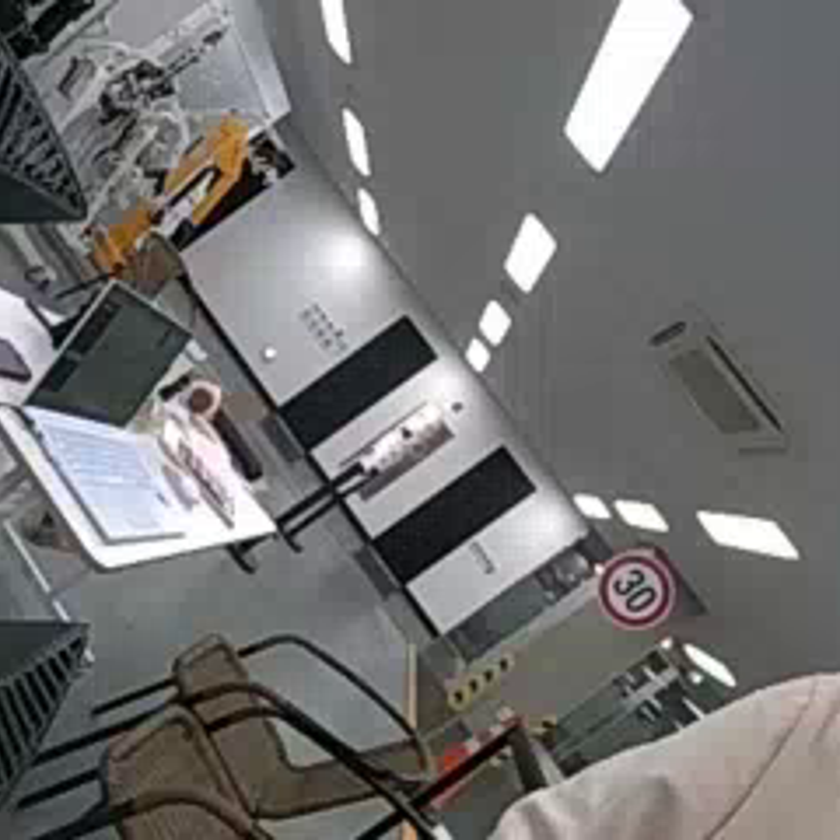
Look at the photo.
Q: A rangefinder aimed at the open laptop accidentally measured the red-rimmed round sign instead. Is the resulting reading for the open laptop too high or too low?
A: too high
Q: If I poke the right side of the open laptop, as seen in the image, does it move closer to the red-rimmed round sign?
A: no
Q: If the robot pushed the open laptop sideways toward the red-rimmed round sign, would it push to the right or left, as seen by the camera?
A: right
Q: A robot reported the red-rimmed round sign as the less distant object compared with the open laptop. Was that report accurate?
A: no
